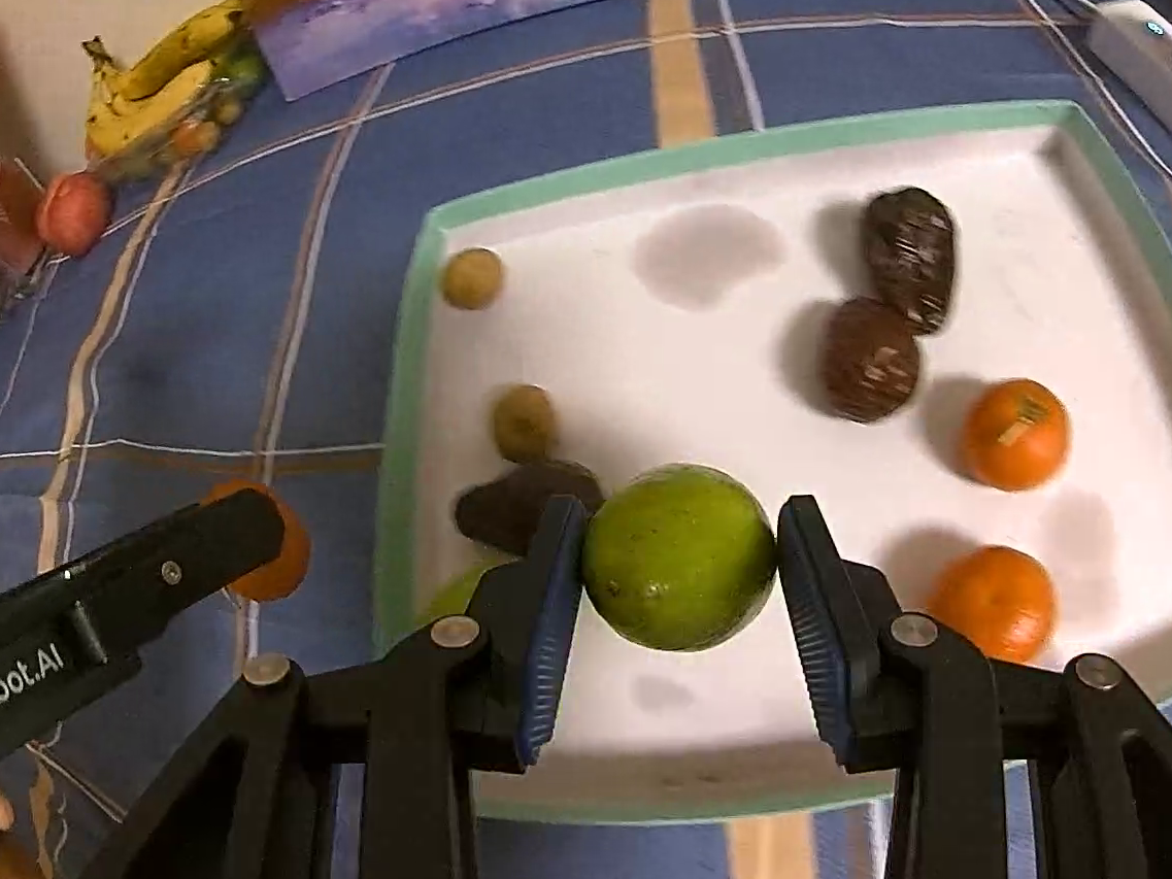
If I push the orange at (996, 594) from its right side, will it move toward the centre or away from the centre of the photo?
Answer: toward the centre
If the green fruit at (680, 551) and the orange at (996, 594) were packed in a box in reverse order from how the photo shows them, which side would the orange at (996, 594) be on, right or left?
Answer: left
Sweeping a ruler's edge bottom-to-top across the picture, which object does it meet first, the green fruit at (680, 551) or the dark brown fruit at (910, 244)?
Answer: the green fruit
If you packed items into a bag while scanning the picture left to right, would the dark brown fruit at (910, 244) go in after the green fruit at (680, 551)?
Answer: yes
